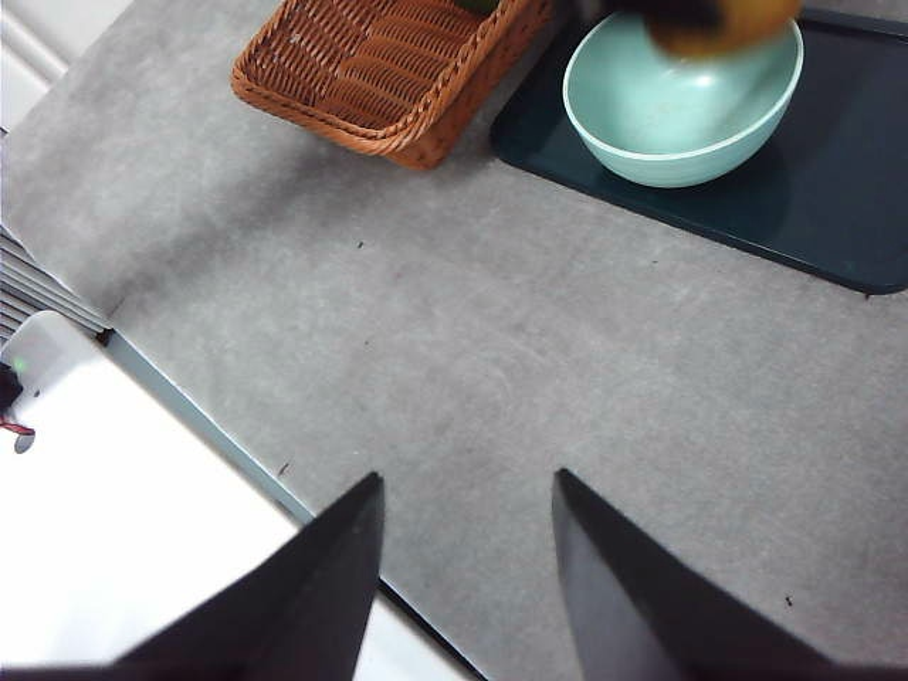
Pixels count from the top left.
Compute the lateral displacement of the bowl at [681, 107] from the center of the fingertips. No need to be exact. right 5 inches
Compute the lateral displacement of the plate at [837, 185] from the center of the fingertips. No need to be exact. right 8 inches
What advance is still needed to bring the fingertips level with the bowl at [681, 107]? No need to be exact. 12 inches
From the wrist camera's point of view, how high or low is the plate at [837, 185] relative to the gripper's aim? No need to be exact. up 1 inch
